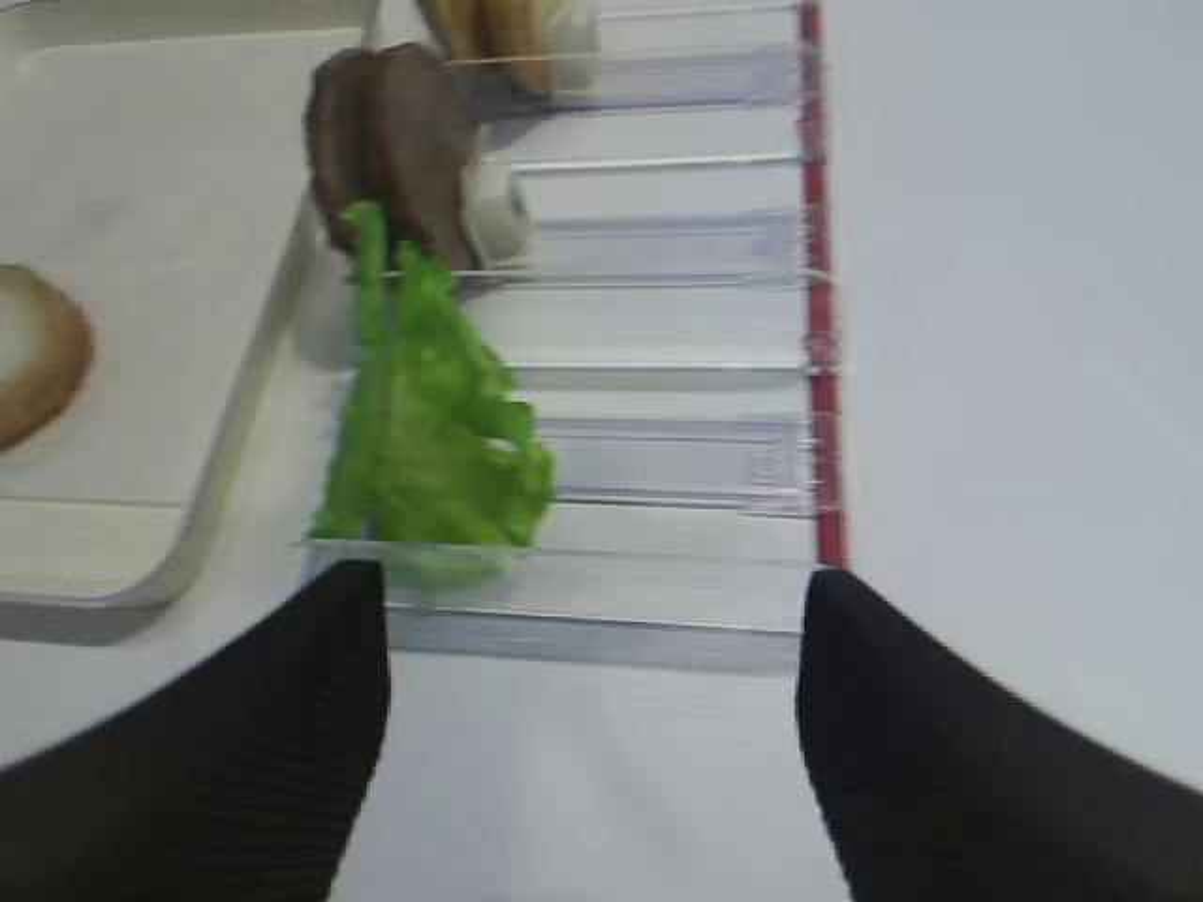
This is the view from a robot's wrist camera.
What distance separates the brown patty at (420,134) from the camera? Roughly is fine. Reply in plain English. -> 337mm or so.
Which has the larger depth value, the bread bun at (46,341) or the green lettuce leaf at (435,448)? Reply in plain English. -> The bread bun, by depth.
